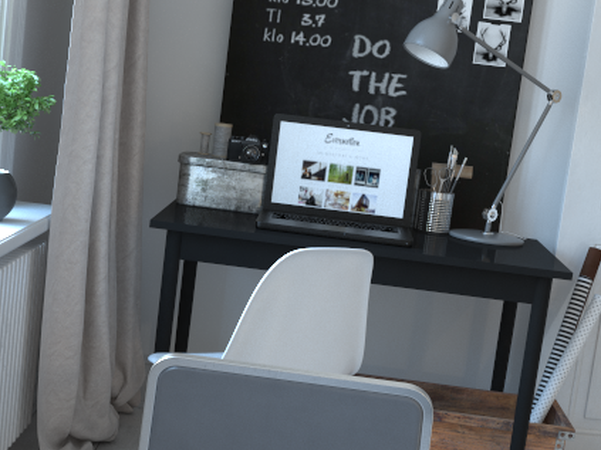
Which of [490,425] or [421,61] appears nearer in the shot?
[490,425]

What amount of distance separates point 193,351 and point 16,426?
97 cm

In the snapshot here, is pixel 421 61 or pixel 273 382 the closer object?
pixel 273 382

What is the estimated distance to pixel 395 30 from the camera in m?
4.09

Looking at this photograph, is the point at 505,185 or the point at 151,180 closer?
the point at 505,185

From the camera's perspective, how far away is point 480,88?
4100 mm

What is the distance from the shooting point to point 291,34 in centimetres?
410

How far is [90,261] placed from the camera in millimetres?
3569

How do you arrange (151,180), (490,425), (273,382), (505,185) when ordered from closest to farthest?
1. (273,382)
2. (490,425)
3. (505,185)
4. (151,180)

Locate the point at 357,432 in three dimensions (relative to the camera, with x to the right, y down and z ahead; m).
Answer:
(0.08, 0.31, 1.86)

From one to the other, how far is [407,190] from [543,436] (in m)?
0.83

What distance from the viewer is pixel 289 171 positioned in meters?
3.83

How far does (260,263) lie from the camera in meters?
3.52

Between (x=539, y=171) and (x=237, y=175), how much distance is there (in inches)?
40.6

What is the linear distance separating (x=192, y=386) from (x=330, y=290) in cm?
115

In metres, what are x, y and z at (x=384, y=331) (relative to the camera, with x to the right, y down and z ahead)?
(0.28, 0.36, 4.27)

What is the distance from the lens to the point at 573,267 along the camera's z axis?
4.05 meters

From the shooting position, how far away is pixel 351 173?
12.5ft

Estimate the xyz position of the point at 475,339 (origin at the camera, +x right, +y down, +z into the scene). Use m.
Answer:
(0.59, 0.39, 4.26)

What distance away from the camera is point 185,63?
165 inches

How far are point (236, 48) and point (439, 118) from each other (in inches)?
27.4

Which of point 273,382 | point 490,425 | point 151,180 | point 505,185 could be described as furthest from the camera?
point 151,180

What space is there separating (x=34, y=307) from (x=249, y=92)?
1085mm
